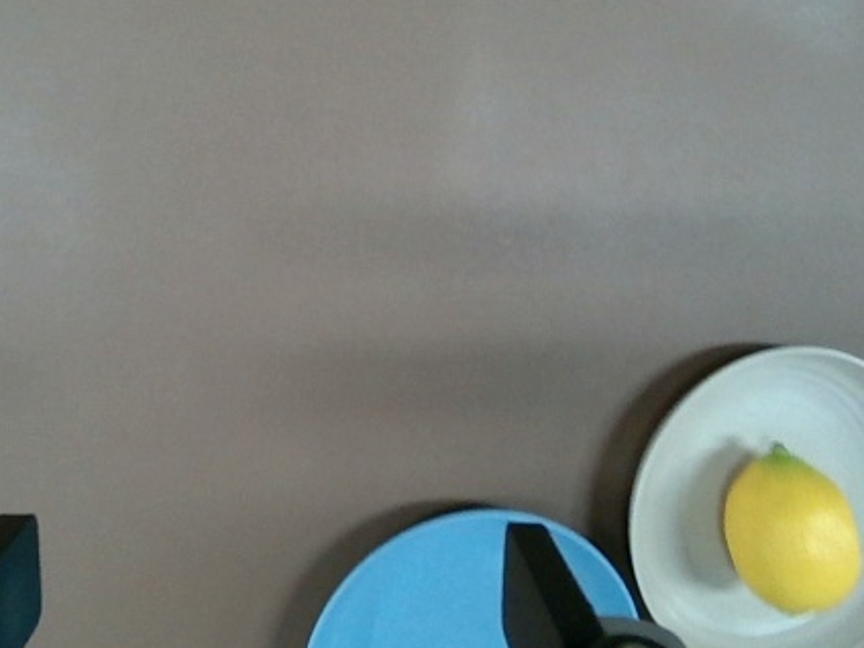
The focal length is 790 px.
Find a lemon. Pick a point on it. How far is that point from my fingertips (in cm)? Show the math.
Where the fingertips would meet: at (272, 560), depth ≈ 16.4 cm
Lemon: at (789, 518), depth ≈ 41.8 cm
Ahead = object depth - fingertip depth = 41.8 - 16.4 = 25.4 cm
Right of the fingertips ≈ 26.0 cm
Down from the fingertips ≈ 7.5 cm
Total distance = √(ahead² + right² + down²) = √(25.4² + 26.0² + 7.5²) = 37.1 cm
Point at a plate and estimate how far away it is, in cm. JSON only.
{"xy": [812, 400], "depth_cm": 46.5}
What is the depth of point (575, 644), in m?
0.113
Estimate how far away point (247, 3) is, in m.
0.410
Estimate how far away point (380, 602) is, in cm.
43.3
